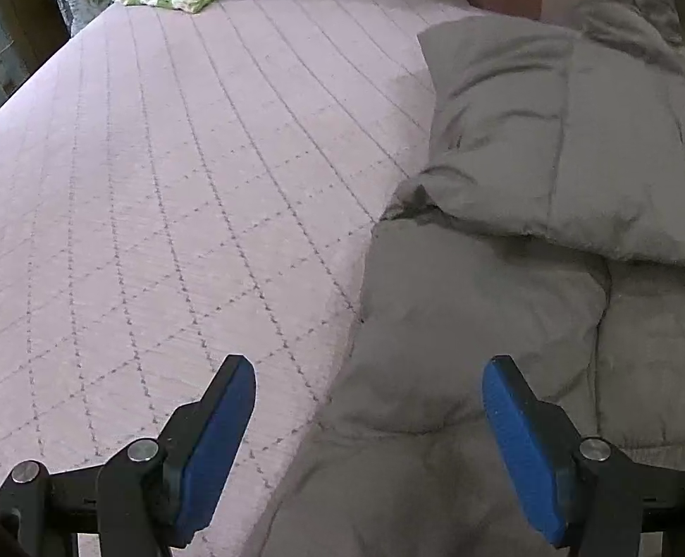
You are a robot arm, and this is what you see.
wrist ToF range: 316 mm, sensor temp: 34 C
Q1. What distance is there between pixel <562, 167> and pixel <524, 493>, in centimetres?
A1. About 12.7 cm.

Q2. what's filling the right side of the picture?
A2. A puffy grey-brown quilted item

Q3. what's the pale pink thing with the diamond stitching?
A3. It looks like a quilted bed cover or mattress.

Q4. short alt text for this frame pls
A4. Gripper over quilted fabric on a bed

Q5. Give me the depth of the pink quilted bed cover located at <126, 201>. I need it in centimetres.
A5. About 25.5 cm.

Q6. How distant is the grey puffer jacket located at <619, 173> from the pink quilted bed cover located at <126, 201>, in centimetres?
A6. About 27.5 cm.

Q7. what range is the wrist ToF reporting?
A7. 316 mm

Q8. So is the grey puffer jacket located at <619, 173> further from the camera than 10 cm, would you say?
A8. Yes.

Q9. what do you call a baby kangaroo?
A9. A joey

